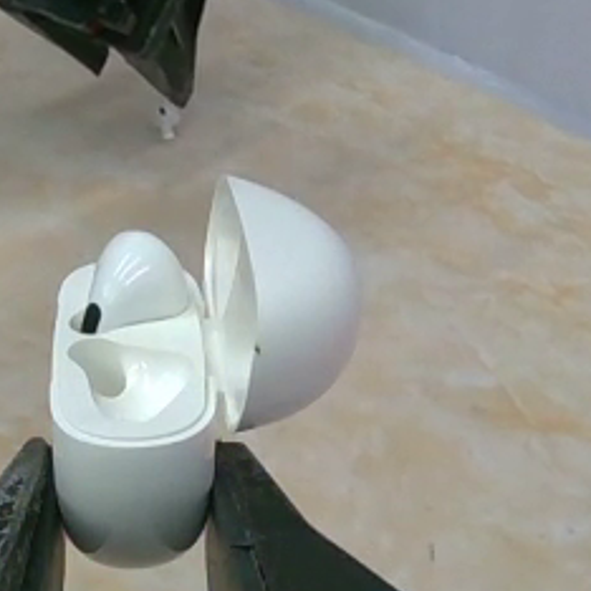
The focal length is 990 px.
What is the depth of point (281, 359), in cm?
11.6
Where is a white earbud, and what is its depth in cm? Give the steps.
Location: (137, 284)
Edge pixels: (92, 286), (183, 268)
Apparent size = √((183 − 92)² + (286 − 268)²) = 93 px
Real size ≈ 1.3 cm
Depth = focal length × real size ÷ apparent size = 990 × 1.3 ÷ 93 = 13.8 cm
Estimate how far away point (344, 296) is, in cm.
12.1
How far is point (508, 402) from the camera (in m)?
0.416
